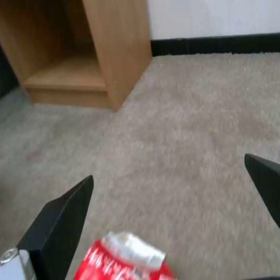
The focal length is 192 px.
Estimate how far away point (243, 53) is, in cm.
65.6
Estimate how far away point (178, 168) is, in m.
0.394
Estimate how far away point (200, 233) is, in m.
0.302
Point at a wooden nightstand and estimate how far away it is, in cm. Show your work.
Pixel: (86, 58)
Opposite edges: (6, 55), (151, 55)
Span in the image = 151 − 6 = 145 px
Physical span ≈ 49.5 cm
Depth = focal length × physical span / span in the image = 192 × 49.5 / 145 = 65.5 cm
